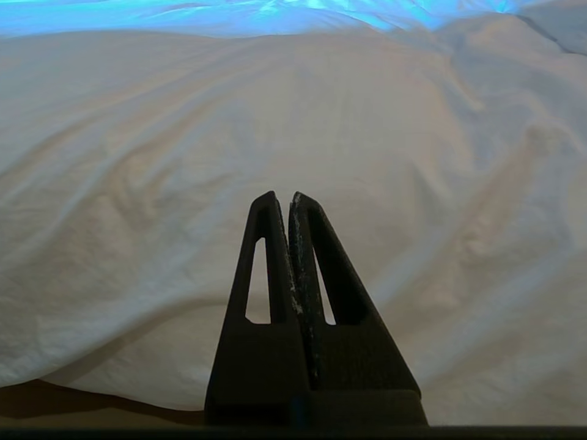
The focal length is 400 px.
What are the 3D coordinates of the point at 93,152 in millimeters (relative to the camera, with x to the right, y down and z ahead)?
(-193, -65, 366)

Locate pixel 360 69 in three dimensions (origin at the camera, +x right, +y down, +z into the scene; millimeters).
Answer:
(74, -170, 453)

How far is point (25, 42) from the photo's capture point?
1.665 feet

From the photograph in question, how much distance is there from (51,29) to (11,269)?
1.325ft

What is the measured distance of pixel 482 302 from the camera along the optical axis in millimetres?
370

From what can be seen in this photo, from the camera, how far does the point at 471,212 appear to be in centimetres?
36.3

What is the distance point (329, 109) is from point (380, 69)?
103mm

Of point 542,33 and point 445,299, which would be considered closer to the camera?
point 445,299

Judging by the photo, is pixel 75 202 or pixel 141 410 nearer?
pixel 75 202

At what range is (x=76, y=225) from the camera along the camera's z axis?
14.15 inches

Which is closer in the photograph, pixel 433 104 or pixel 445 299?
pixel 445 299

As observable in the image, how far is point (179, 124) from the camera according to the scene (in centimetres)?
38.9

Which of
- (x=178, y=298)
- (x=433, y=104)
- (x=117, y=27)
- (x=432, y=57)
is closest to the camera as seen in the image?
(x=178, y=298)

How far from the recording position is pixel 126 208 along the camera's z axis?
36.3cm

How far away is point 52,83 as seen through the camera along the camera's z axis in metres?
0.429

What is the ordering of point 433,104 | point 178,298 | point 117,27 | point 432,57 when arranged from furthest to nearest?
point 117,27, point 432,57, point 433,104, point 178,298

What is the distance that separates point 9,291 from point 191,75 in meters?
0.299

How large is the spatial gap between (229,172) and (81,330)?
0.218 m

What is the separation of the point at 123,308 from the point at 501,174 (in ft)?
1.215

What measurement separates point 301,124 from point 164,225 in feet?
0.533

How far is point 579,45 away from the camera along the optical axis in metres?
0.540

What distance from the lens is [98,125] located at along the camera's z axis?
0.380 m

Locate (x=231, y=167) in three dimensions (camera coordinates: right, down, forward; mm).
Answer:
(-58, -49, 364)
